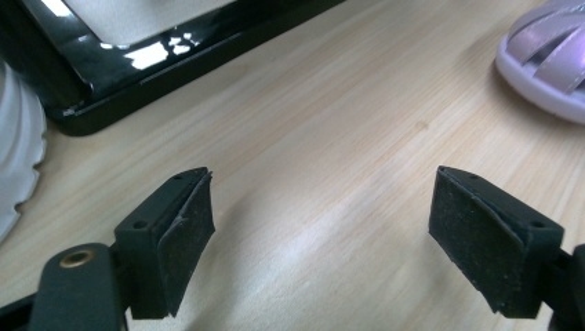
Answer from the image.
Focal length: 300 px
Need the farther of pixel (50, 170) and pixel (210, 75) from the camera.
Pixel (210, 75)
Range to pixel (381, 58)? Roughly is fine.
About 167 mm
Which is the more distant of pixel (146, 82) and pixel (104, 271)?
Pixel (146, 82)
Which has the lower depth value, pixel (266, 59) or pixel (144, 116)?
Pixel (144, 116)
Can you estimate how far pixel (146, 82) is from pixel (210, 75)? Roughly is fine.
About 31 mm
Measure how far pixel (144, 116) and pixel (266, 59) are from each other. Roughly is fine.
About 69 mm
